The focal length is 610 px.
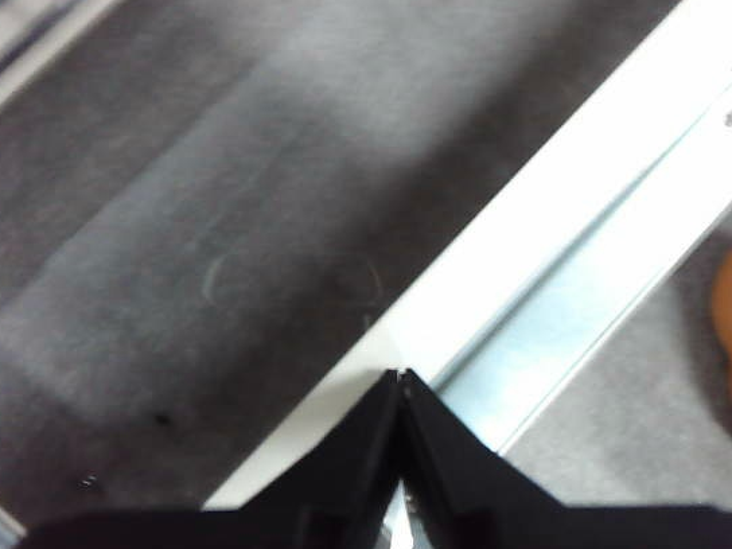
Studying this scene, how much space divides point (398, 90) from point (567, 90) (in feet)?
0.17

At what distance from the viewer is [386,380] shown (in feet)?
0.40

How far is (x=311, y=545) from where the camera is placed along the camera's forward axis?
5.8 cm

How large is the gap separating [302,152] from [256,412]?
75 mm

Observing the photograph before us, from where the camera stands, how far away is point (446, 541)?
0.08 m

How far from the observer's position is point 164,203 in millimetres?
175

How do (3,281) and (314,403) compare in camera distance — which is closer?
(314,403)

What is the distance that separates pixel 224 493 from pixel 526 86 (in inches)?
5.49

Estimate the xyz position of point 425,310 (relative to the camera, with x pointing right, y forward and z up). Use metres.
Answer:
(0.013, 0.135, -0.008)

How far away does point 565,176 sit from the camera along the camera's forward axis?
13.7cm

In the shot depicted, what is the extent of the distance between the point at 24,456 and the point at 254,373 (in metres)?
0.06

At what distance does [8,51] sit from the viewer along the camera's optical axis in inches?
6.45

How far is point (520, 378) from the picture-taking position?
0.442 feet

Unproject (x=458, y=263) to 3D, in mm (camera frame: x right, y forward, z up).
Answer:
(21, 136, 3)

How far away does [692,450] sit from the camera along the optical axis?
190 millimetres

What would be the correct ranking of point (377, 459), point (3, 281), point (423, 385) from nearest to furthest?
point (377, 459), point (423, 385), point (3, 281)

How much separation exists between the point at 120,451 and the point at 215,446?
2.5 centimetres

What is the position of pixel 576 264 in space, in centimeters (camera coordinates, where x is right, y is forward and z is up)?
(4.8, 13.6, 0.2)

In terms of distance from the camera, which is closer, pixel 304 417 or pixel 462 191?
pixel 304 417

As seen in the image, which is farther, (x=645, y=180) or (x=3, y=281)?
(x=3, y=281)

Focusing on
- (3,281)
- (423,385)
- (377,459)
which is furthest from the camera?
(3,281)

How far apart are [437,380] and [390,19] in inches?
4.30

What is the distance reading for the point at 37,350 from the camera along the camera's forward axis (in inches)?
6.66
